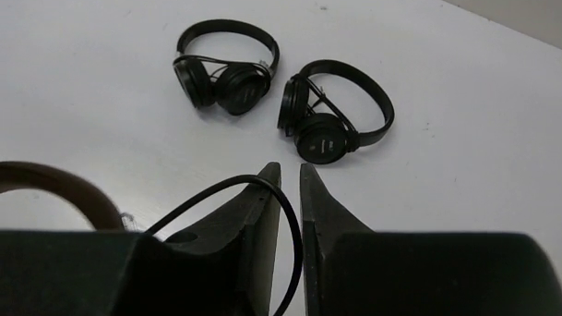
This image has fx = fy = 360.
Q: Is it wrong to say the brown headband isn't to the left of the headphones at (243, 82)?
A: yes
Q: After mirroring the image left-to-right, on which side of the gripper, right or left, would the headphones sit?
A: right
Q: If the brown headband were pushed directly toward the centre of the photo, which way would it move in the image, right or left?
A: right
Q: Under the rule 'ignore the brown headband unless it is the nearer of it and the headphones to the lens', is the brown headband ignored?
A: no
